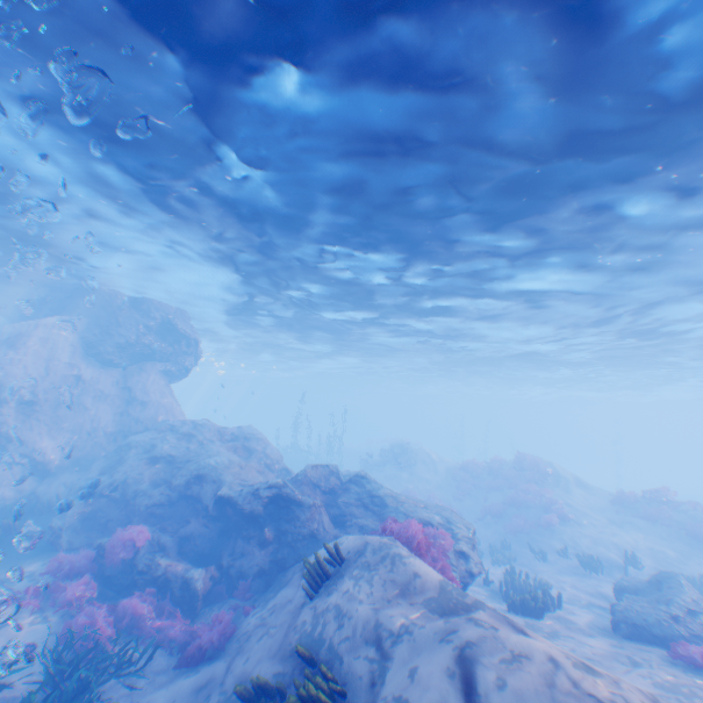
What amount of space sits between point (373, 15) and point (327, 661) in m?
11.1

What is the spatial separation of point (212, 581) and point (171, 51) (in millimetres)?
13211

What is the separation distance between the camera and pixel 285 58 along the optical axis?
7.10 meters

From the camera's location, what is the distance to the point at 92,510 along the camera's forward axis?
1438 cm

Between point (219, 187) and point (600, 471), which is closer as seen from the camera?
point (219, 187)

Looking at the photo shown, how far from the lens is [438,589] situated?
7316 mm

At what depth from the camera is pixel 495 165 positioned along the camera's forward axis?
9.58m

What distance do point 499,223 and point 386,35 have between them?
7172 mm

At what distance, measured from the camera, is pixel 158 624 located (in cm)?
970

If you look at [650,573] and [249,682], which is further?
[650,573]

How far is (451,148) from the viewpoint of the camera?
909 centimetres

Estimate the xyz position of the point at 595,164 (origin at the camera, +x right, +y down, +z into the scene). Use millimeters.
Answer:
(6007, -4604, 9317)

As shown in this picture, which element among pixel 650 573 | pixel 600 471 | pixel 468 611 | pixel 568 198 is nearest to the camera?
pixel 468 611

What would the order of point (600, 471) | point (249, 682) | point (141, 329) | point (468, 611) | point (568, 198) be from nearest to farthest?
point (468, 611) → point (249, 682) → point (568, 198) → point (141, 329) → point (600, 471)

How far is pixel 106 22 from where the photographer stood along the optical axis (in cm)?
664

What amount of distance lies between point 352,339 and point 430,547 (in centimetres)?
2250

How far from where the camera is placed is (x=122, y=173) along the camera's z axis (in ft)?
35.8

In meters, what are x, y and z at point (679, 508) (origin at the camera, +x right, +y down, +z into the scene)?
(19.36, 9.29, 22.05)

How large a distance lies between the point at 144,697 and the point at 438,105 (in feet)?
46.2

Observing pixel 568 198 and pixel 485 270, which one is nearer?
pixel 568 198

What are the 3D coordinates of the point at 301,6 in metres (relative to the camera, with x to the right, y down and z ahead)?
(-0.82, -5.66, 6.19)

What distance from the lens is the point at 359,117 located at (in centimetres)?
836

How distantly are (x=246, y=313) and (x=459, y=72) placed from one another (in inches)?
804
